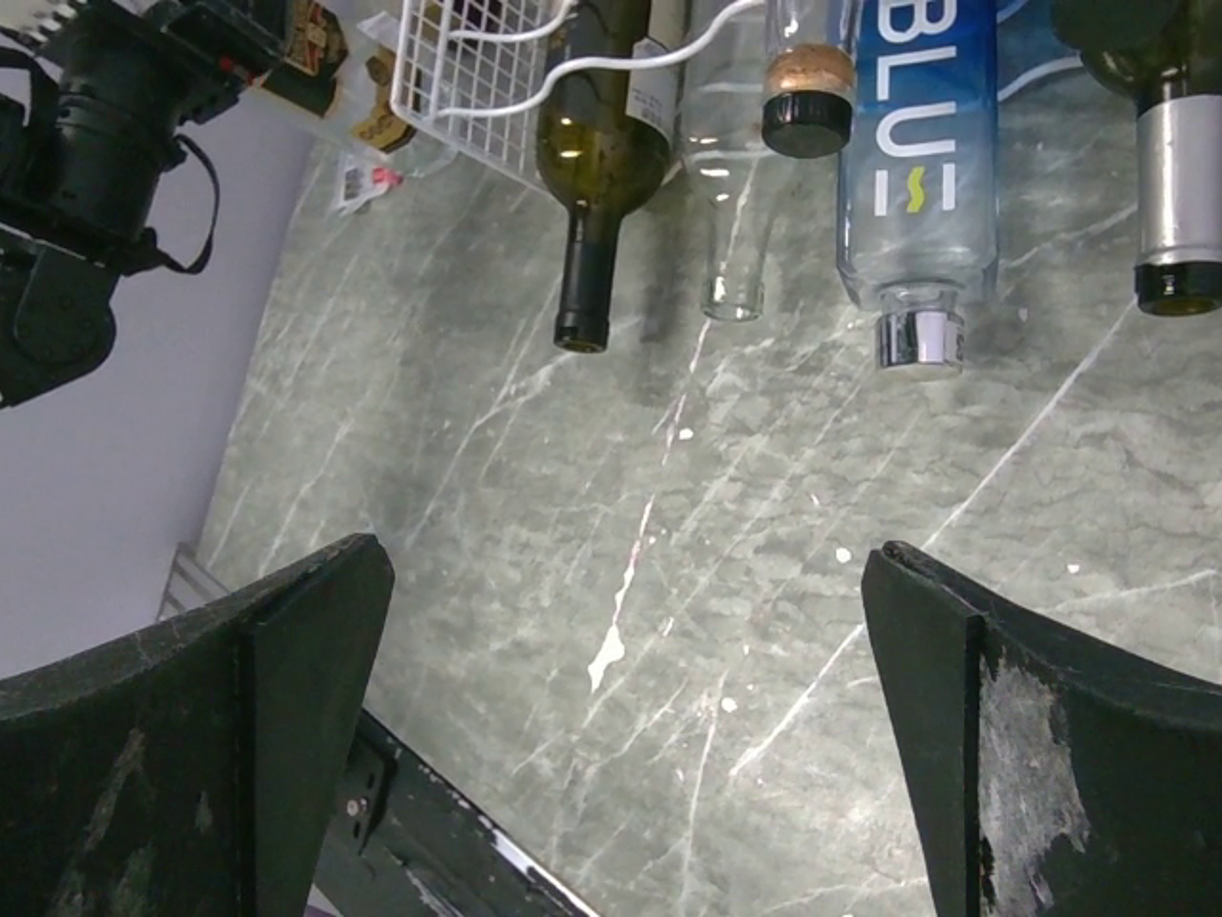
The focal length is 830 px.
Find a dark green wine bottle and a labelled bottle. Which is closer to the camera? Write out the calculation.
Dark green wine bottle: at (610, 109), depth ≈ 42.8 cm
Labelled bottle: at (919, 247), depth ≈ 31.2 cm
Depths: 31.2 < 42.8
Closer: labelled bottle
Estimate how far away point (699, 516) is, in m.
0.436
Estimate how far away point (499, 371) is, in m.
0.551
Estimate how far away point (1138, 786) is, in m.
0.065
